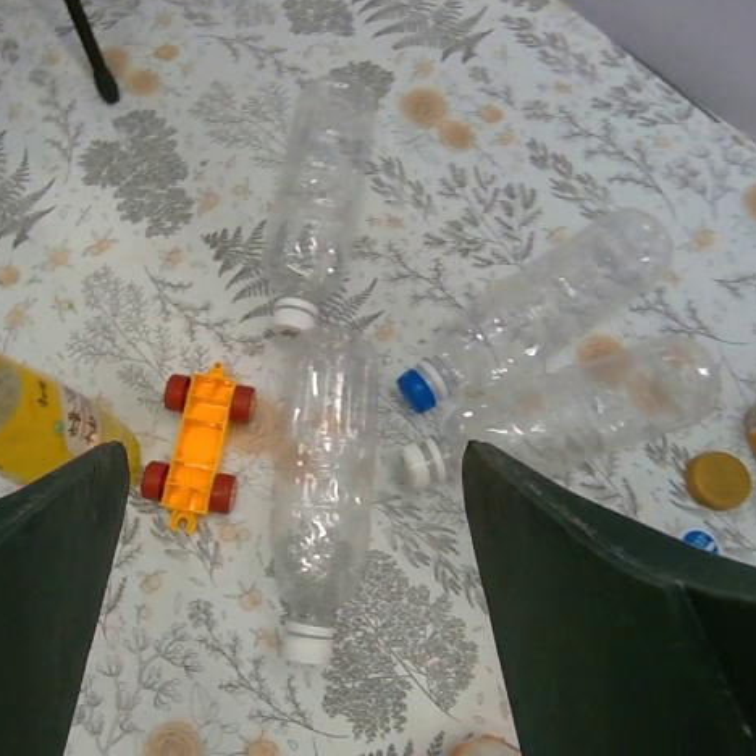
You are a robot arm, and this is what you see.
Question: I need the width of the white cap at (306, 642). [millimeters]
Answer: 29

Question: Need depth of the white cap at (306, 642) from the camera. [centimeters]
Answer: 37.7

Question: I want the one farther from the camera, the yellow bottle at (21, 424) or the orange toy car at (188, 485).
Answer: orange toy car

